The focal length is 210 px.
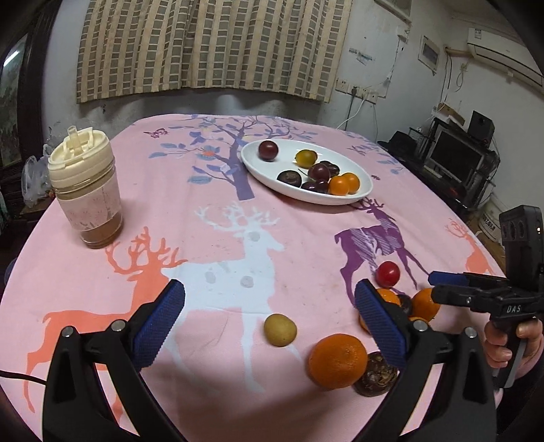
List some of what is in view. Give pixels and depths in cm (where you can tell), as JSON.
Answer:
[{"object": "small yellow-green fruit", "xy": [279, 330], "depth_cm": 14.5}, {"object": "table", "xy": [221, 238], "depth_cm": 23.6}, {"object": "white plate", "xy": [364, 190]}, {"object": "brown wrinkled fruit", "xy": [374, 380], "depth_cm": 11.3}]

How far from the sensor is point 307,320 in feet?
0.57

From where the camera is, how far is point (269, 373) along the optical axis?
13.2cm

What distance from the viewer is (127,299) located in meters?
0.15

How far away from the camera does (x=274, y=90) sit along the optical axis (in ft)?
3.13

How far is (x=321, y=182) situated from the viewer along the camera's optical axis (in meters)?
0.33

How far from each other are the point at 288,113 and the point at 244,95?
0.28 m

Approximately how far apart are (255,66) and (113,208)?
978 mm

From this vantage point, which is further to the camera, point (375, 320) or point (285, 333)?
point (285, 333)

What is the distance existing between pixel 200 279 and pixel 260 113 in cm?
110.5

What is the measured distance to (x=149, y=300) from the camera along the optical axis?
15.8 cm

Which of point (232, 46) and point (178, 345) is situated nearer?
point (178, 345)

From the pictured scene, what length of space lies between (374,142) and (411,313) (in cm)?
146.6

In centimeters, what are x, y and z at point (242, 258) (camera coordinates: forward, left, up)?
(21.9, 2.9, -3.7)

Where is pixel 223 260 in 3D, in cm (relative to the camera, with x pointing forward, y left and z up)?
(21.2, 4.7, -3.8)

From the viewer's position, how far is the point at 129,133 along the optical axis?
436 millimetres

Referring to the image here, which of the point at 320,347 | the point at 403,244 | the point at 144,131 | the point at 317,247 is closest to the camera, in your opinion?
the point at 320,347

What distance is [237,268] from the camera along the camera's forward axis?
208 millimetres
